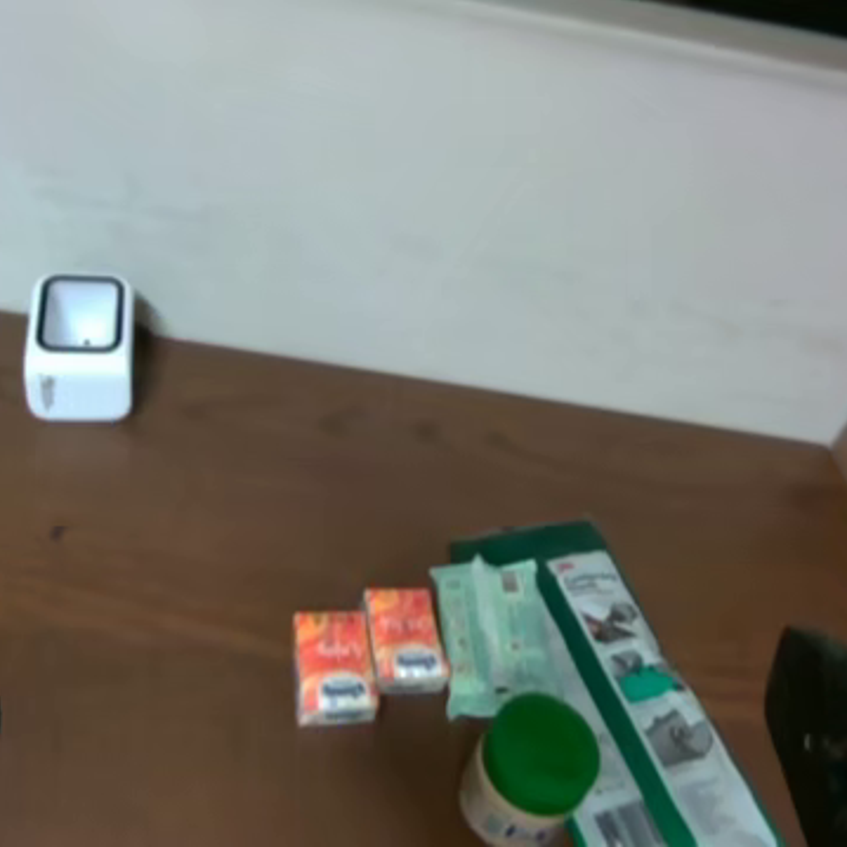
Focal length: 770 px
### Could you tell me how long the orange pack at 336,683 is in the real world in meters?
0.077 m.

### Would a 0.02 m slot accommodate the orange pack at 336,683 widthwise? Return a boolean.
False

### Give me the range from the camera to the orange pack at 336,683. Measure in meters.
0.517 m.

